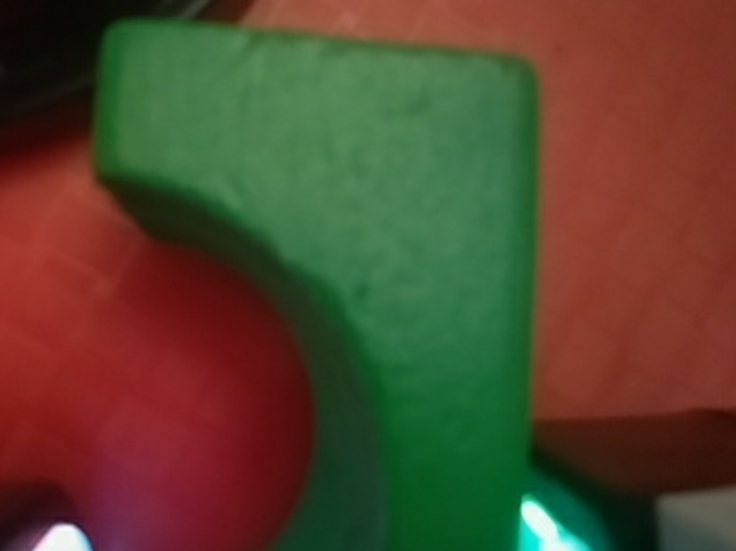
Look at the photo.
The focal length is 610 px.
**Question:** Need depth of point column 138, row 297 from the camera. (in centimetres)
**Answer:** 6.5

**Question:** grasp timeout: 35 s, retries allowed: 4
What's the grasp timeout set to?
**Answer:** 35 s

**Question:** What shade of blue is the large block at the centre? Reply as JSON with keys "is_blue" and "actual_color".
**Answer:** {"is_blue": false, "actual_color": "green"}

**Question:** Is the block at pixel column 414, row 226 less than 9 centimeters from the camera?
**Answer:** Yes.

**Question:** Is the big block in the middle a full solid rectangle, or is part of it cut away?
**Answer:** Part of it is cut away in a smooth curve on its left side.

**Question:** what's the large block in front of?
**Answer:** A reddish-orange surface with faint tile-like lines

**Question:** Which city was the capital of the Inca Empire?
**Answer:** Cusco

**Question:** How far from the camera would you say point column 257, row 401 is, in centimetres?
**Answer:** 6.7

